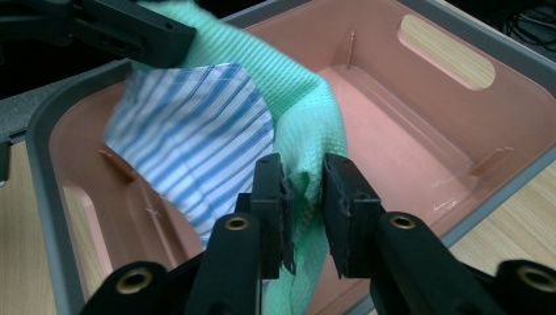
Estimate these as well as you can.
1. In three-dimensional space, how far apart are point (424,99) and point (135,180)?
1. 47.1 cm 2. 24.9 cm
2
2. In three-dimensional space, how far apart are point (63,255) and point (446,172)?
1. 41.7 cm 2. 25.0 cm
2
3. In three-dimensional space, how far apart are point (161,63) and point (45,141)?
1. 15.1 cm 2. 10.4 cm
2
